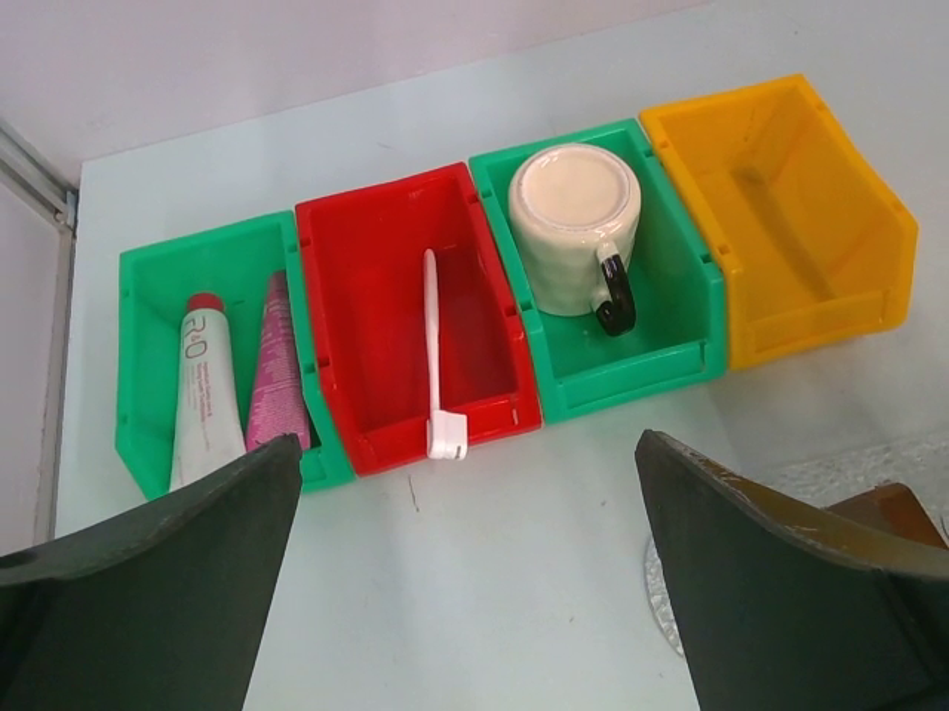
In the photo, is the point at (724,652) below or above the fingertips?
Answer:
below
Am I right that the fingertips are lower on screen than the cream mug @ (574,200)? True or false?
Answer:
true
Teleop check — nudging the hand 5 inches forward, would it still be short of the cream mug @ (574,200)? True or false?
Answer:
true
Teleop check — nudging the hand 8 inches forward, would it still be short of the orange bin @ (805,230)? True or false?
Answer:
true
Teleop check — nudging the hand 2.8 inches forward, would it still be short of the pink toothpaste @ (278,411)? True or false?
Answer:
true
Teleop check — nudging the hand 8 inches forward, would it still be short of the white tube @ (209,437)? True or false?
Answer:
false
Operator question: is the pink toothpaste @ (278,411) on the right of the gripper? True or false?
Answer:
false
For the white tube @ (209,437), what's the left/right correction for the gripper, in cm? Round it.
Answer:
17 centimetres left
